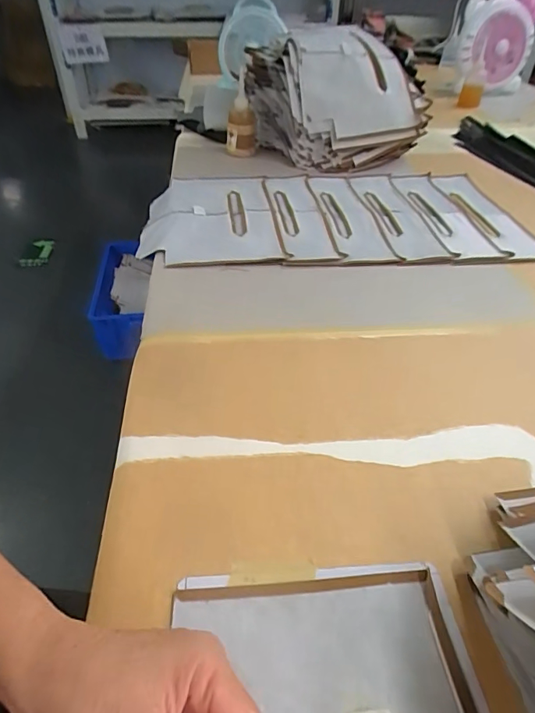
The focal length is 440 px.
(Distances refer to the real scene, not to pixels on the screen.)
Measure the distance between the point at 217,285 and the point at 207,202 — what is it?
0.765 feet

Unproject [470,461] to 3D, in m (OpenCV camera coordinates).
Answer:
(0.188, 0.097, 0.410)

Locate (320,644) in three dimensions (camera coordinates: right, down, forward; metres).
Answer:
(0.035, 0.191, 0.294)

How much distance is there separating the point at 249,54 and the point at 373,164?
36.1 cm

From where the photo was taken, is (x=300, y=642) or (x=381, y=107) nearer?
(x=300, y=642)

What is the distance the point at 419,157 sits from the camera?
0.977m

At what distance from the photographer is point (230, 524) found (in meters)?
0.356

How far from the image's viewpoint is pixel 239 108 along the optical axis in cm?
93.7

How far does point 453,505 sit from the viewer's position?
378 millimetres

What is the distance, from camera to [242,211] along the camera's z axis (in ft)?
2.492

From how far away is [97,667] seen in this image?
0.655 ft

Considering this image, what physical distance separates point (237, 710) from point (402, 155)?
1.030 metres

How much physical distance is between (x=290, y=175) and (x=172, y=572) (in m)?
0.816

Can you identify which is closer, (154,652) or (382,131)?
(154,652)

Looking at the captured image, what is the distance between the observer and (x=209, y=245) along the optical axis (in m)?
0.686

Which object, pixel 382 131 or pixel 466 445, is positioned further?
pixel 382 131

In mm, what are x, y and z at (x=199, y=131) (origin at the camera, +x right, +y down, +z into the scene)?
(-172, -567, 1116)

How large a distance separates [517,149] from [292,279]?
27.93 inches

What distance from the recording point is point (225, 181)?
0.877 m

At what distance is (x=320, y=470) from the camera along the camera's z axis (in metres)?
0.395

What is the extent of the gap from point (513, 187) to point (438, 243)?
0.984ft

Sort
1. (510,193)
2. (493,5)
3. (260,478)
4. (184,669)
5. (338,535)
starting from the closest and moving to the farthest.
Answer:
(184,669)
(338,535)
(260,478)
(510,193)
(493,5)

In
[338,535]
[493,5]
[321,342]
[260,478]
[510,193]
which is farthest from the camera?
[493,5]
